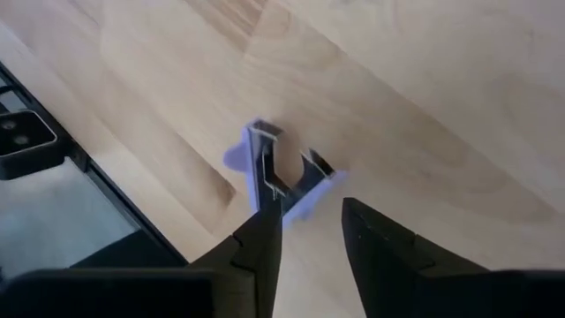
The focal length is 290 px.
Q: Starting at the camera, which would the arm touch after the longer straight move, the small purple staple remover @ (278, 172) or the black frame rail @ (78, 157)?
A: the black frame rail
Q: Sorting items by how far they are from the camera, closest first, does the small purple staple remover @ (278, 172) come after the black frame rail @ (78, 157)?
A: no
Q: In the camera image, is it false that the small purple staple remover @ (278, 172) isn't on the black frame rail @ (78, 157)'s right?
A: yes
